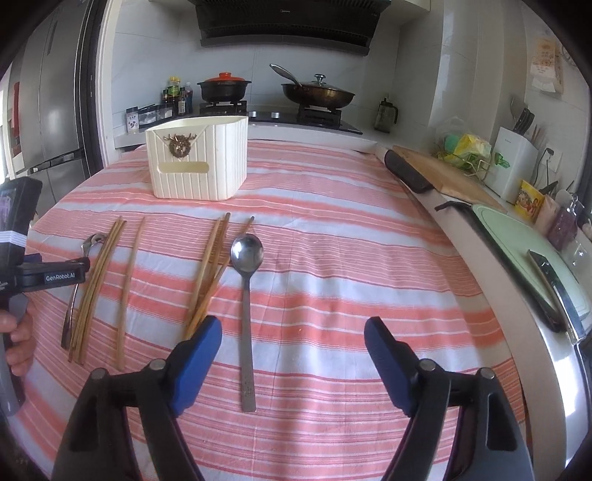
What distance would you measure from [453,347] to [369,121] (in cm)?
127.2

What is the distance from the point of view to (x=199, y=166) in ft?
0.998

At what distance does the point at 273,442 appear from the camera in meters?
0.112

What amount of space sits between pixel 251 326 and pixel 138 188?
376 mm

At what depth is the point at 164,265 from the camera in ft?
0.740

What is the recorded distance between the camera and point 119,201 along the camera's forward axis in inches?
12.74

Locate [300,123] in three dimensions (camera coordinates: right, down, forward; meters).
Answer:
(0.029, -0.480, 0.728)

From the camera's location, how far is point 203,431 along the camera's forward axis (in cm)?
11.1

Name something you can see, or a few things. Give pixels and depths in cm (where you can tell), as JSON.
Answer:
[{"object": "pan", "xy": [318, 94], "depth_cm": 71.3}, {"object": "pot", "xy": [222, 89], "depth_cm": 73.8}, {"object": "knife", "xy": [557, 288]}, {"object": "cream utensil holder", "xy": [198, 163], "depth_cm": 30.1}, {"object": "cutting board", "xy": [448, 174], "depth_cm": 41.1}]

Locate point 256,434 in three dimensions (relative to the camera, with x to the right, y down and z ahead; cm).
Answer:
(-2.4, 11.9, 11.6)

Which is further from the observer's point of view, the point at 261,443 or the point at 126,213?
the point at 126,213

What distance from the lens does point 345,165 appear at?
547 millimetres

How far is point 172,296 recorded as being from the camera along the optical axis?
0.646 ft

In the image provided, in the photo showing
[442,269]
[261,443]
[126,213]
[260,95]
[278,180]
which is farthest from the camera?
[260,95]

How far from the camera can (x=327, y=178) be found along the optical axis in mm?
441

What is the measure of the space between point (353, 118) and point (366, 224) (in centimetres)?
106.7

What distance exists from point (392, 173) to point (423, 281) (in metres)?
0.422

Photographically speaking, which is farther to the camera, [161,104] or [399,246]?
[161,104]
